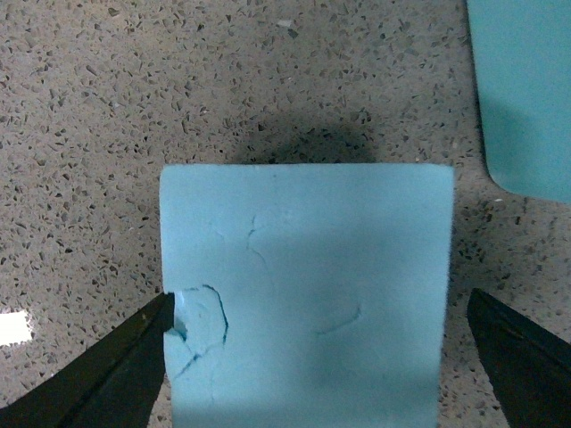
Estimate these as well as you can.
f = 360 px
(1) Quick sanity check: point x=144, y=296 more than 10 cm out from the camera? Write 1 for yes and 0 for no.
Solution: 1
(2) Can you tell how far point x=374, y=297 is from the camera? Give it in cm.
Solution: approximately 7.1 cm
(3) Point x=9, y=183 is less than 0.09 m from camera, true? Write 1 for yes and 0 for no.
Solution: 0
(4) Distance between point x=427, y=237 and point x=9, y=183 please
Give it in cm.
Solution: approximately 14.2 cm
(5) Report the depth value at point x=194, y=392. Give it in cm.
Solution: approximately 7.4 cm
